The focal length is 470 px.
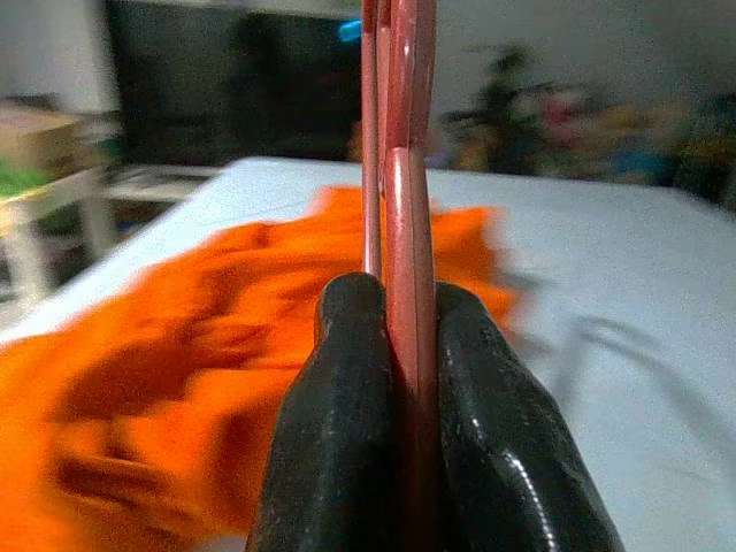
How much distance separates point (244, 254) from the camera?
0.263 meters

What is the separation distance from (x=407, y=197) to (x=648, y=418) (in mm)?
257

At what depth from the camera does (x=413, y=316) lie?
72 millimetres

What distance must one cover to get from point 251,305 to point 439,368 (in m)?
0.186

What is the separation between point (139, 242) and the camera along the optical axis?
0.453 m

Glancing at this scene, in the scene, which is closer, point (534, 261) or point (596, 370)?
point (596, 370)

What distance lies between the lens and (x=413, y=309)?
0.237ft

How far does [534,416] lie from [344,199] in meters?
0.311

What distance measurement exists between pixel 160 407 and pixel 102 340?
0.141 feet

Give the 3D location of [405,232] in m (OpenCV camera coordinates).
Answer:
(0.006, -0.007, 0.080)

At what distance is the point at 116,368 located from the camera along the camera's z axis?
178mm

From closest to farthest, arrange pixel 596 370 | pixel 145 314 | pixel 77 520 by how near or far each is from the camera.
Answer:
pixel 77 520, pixel 145 314, pixel 596 370

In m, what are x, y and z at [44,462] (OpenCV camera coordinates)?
(-0.102, 0.059, 0.146)

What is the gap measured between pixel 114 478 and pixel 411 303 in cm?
13.5

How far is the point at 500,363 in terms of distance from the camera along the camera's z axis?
6.4cm

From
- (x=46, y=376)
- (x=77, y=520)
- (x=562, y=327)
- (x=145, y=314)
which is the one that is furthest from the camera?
(x=562, y=327)

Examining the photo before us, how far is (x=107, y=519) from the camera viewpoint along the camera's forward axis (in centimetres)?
14.6

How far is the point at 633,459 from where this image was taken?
0.237 metres

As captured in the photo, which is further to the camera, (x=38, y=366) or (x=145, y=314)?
(x=145, y=314)

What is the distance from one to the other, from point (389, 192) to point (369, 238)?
0.040 meters

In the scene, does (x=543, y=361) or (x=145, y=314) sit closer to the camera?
(x=145, y=314)

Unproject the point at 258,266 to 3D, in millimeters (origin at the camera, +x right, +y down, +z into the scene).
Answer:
(-63, -4, 259)

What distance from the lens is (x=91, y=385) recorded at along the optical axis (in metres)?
0.168
